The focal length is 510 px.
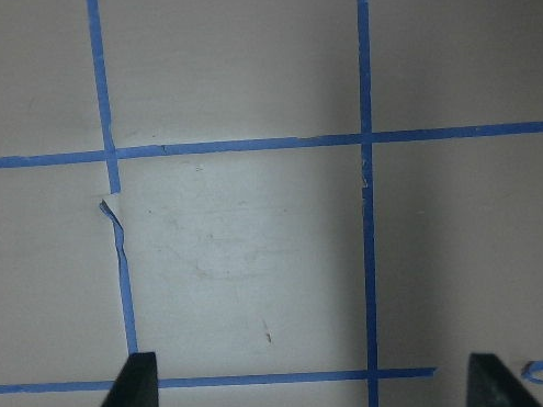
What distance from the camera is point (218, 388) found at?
0.53 m

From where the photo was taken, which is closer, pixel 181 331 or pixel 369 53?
pixel 369 53

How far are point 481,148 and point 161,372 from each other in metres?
0.39

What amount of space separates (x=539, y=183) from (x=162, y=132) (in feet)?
1.17

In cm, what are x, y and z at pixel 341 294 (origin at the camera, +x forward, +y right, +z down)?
(50.5, 6.9, 9.0)

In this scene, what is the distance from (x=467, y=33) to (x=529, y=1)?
0.193ft

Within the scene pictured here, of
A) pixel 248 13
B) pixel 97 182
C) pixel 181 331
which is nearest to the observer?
pixel 248 13

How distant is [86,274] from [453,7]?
428 mm

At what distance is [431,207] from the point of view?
484 mm

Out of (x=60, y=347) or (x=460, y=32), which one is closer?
(x=460, y=32)

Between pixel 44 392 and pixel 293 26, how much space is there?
1.465 ft

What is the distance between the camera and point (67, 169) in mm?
483

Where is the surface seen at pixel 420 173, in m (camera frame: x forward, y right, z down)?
(0.477, 0.140, -0.028)

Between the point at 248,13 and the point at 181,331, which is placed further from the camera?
the point at 181,331

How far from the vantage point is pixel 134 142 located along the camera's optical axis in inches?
18.74

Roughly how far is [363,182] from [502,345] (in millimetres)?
219

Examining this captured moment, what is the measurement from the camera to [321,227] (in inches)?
19.32

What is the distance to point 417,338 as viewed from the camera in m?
0.51

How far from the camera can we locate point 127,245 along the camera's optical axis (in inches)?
19.66

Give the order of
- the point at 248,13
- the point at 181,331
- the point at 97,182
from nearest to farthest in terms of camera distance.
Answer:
the point at 248,13
the point at 97,182
the point at 181,331

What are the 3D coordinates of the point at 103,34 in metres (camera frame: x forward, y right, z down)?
(0.454, -0.152, -0.153)

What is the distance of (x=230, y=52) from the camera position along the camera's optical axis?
0.46 m

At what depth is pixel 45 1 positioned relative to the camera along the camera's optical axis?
44.9 cm
